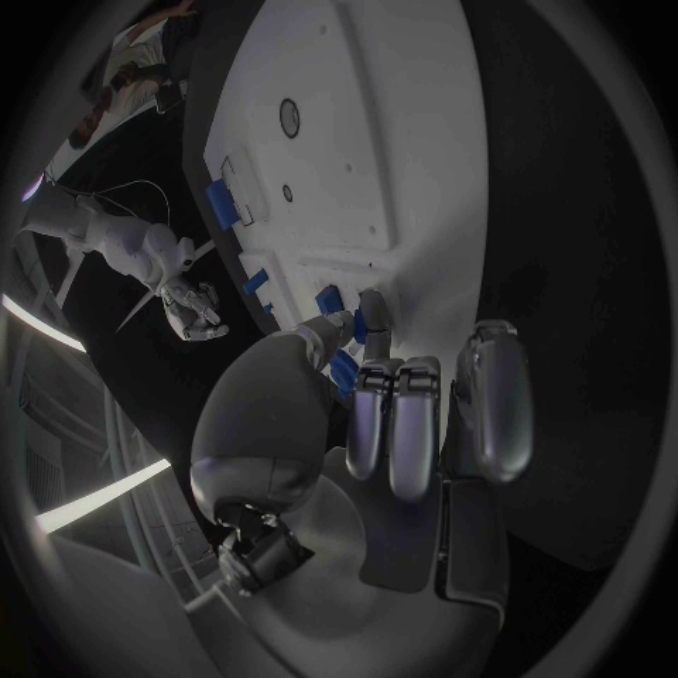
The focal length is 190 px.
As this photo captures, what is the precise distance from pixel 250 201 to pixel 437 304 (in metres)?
0.194

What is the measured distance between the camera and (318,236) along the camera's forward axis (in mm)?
141

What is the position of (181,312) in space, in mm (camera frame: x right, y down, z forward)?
(-322, -43, 305)

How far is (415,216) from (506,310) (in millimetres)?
62

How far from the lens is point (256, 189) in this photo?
17.0 cm

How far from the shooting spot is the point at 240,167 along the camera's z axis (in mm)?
152

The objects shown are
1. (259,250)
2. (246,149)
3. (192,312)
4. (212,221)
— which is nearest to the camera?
(246,149)

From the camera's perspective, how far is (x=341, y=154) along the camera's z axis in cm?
8.6

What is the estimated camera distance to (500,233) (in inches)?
2.45

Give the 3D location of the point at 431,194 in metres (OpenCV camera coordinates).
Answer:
(0.043, -0.056, 0.076)

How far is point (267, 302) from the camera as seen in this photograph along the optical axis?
0.342 m

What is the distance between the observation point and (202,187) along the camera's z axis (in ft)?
1.153

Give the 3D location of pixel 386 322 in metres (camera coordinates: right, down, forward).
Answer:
(0.030, -0.009, 0.128)

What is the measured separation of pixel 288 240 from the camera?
0.192m

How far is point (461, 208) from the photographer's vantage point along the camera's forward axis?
69mm

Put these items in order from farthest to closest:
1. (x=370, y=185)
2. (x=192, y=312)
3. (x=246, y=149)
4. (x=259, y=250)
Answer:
(x=192, y=312), (x=259, y=250), (x=246, y=149), (x=370, y=185)

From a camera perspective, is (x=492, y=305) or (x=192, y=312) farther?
(x=192, y=312)

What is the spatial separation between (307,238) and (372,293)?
0.071 metres

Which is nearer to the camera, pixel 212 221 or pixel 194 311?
pixel 194 311

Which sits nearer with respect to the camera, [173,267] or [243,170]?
[243,170]

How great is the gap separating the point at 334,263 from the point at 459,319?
0.102 m

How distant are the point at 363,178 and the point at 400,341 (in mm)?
97

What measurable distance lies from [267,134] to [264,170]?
37mm
